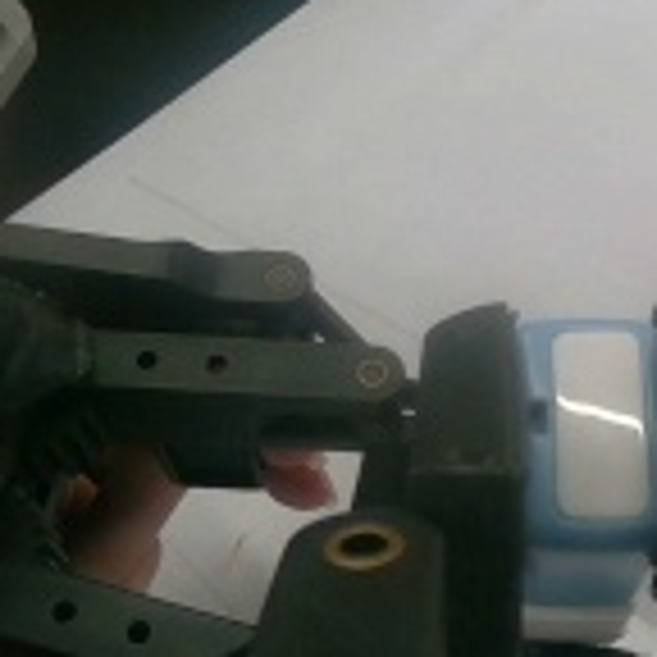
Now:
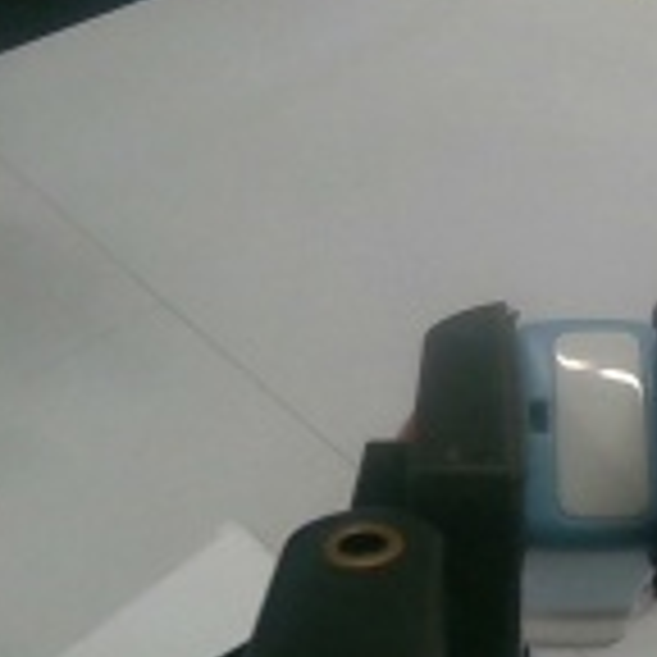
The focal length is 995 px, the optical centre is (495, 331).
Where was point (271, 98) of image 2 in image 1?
[424, 86]
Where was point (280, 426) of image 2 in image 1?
hidden
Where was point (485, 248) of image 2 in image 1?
out of view
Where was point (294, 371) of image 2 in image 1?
hidden
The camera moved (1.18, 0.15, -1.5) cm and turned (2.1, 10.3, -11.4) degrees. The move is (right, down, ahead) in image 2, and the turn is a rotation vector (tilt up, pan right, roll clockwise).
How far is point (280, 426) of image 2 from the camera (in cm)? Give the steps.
Match in image 1: hidden, so can't triangulate
Estimated depth ~ 27.5 cm
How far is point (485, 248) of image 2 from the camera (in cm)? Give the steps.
Match in image 1: out of view, so can't triangulate
Estimated depth ~ 32.9 cm
